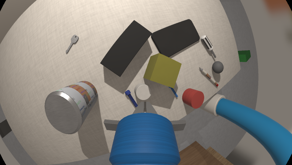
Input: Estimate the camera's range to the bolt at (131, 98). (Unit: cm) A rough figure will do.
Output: Maybe 23 centimeters.
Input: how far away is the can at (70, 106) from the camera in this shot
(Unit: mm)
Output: Maybe 99 millimeters.
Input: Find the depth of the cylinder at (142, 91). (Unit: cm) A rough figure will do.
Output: Maybe 22 centimeters.
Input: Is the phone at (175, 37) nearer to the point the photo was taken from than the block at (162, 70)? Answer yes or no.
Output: no
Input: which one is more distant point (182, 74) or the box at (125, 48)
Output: Point (182, 74) lies farther out.
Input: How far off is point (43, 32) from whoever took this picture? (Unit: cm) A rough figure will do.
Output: Maybe 15 centimeters.
